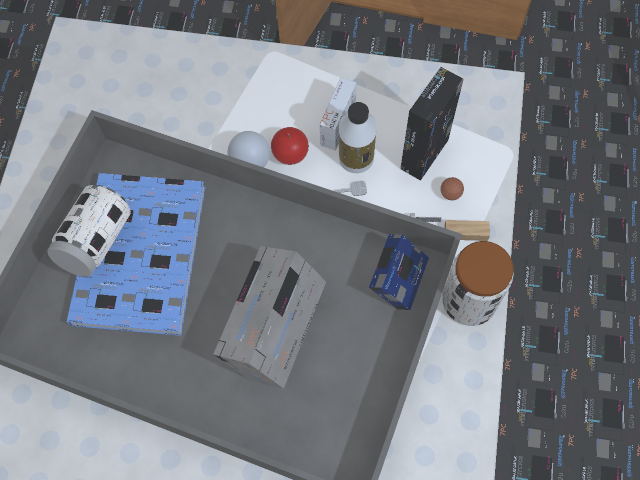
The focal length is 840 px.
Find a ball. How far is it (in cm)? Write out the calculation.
Location: (250, 148)
Endpoints: (231, 140), (269, 153)
Apparent size = √((269 − 231)² + (153 − 140)²) = 40 px
Actual size ≈ 6.1 cm
Depth = focal length × actual size ÷ apparent size = 840 × 6.1 ÷ 40 = 128.1 cm
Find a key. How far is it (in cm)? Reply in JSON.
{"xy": [355, 188], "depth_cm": 132.9}
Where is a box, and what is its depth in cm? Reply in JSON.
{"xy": [430, 122], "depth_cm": 117.0}
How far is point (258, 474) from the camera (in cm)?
116.9
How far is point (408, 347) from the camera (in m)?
1.23
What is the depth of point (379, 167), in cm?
134.6
